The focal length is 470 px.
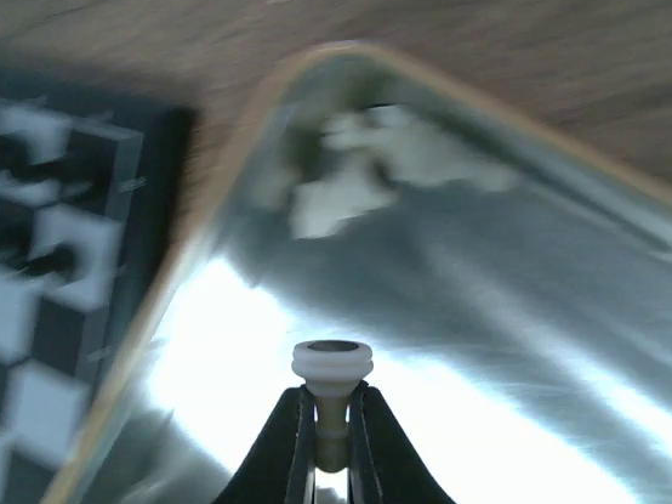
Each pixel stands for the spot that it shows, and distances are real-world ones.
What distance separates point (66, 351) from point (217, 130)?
0.10m

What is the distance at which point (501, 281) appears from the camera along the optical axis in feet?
0.47

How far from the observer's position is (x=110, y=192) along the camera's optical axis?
165 mm

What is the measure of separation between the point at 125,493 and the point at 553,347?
0.548 feet

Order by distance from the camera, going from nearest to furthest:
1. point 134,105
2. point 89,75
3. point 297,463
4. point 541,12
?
point 297,463 → point 541,12 → point 134,105 → point 89,75

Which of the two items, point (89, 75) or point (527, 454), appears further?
point (89, 75)

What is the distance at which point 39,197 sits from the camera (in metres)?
0.17

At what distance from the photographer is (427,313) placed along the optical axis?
14.9cm

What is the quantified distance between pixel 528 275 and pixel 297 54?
10.3 centimetres

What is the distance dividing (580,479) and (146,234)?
6.17 inches

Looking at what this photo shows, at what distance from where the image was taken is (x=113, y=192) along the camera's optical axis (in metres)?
0.17

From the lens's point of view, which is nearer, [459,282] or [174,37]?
[459,282]

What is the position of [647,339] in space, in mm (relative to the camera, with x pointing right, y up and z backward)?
(86, -24, -132)

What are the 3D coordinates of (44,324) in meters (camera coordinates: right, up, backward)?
(-0.112, -0.028, -0.177)

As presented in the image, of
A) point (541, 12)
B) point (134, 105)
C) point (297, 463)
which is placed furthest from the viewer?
point (134, 105)

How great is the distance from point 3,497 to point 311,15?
221 mm

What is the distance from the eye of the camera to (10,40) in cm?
19.7

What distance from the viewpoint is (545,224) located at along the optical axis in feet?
0.45

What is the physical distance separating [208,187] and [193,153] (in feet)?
0.05

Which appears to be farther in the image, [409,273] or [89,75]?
[89,75]

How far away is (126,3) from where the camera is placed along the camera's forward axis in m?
0.18

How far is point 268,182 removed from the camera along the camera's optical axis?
0.540 ft

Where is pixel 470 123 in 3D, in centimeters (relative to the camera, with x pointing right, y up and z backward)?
(4.1, 3.9, -14.4)
